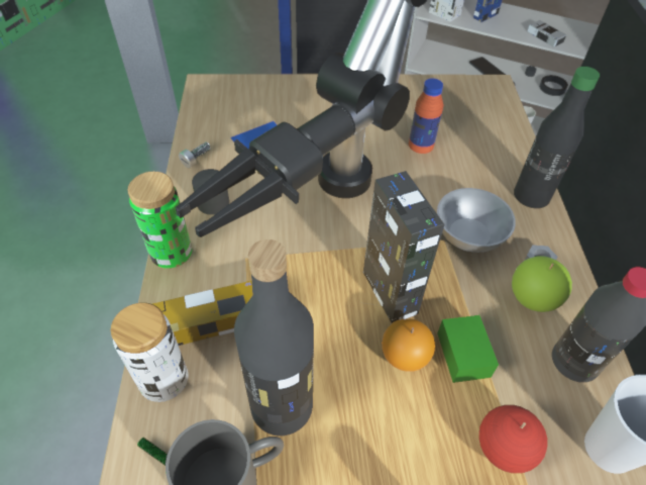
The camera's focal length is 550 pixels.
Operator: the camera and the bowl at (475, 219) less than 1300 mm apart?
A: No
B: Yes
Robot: B
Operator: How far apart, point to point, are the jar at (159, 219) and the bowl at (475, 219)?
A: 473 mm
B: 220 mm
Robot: A
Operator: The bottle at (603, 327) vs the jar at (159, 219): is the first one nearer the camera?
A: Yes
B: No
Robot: A
